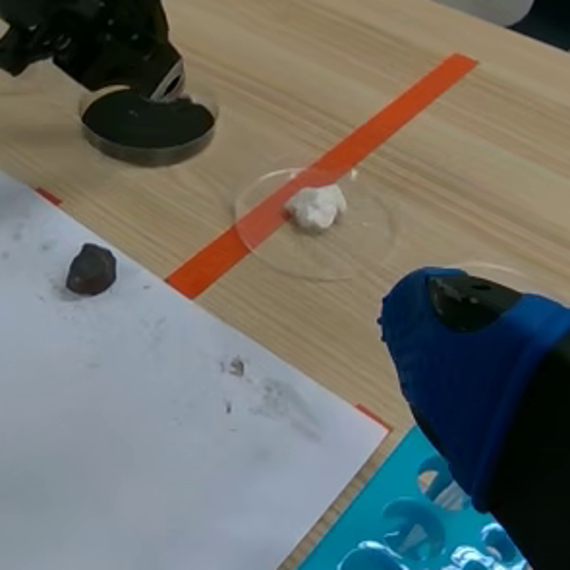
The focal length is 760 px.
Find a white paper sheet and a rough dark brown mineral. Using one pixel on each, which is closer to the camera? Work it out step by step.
White paper sheet: at (35, 491), depth: about 31.7 cm
Rough dark brown mineral: at (91, 273), depth: about 38.6 cm
Compare the depths: 31.7 < 38.6
Closer: white paper sheet
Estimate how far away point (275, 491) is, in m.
0.321
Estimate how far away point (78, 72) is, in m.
0.374
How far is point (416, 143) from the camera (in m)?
0.492
